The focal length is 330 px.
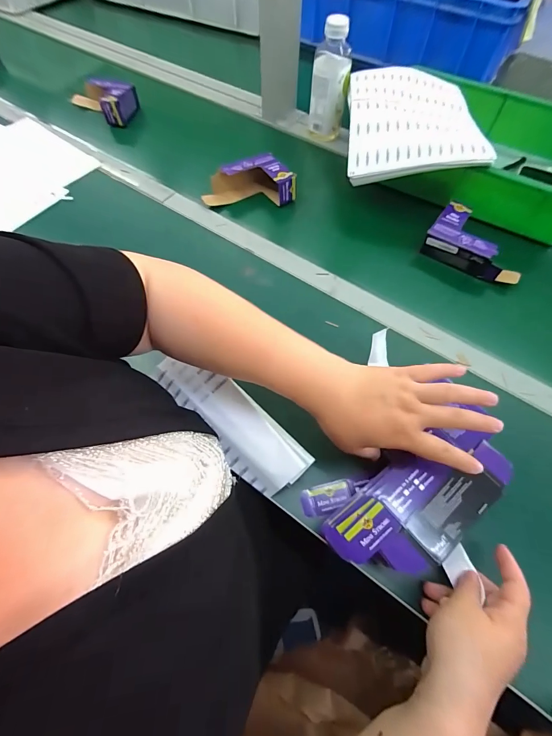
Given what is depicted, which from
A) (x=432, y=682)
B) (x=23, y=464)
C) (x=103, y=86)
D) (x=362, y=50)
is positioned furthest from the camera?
(x=362, y=50)

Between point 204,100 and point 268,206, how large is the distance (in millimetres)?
400

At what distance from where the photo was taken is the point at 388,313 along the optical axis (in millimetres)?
509

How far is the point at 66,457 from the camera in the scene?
0.198 metres

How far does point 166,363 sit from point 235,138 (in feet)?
2.257

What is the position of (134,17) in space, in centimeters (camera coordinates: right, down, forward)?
(-46.7, -115.4, 108.0)

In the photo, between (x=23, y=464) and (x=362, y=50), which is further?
(x=362, y=50)

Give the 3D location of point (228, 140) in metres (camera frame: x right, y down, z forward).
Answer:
(-0.120, -0.575, 0.828)

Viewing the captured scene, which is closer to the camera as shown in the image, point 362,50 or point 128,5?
point 362,50

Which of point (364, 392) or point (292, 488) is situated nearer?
point (364, 392)

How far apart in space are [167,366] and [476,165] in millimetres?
570

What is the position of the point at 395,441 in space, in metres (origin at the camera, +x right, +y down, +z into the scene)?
(0.106, 0.065, 0.290)

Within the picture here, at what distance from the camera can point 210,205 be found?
2.045ft

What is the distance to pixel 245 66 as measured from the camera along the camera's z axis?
1.058m

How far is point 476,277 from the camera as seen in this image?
1.792 feet

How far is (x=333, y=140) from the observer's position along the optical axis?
0.714 meters

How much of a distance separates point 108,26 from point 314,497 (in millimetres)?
1641

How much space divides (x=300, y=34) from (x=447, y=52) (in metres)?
0.405

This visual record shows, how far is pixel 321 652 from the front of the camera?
472 mm

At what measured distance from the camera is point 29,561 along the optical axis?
0.172 metres

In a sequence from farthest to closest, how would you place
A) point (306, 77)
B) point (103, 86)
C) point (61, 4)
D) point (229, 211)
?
1. point (61, 4)
2. point (306, 77)
3. point (103, 86)
4. point (229, 211)

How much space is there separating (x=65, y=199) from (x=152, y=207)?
17.1 cm

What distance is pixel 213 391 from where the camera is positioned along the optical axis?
0.399 meters
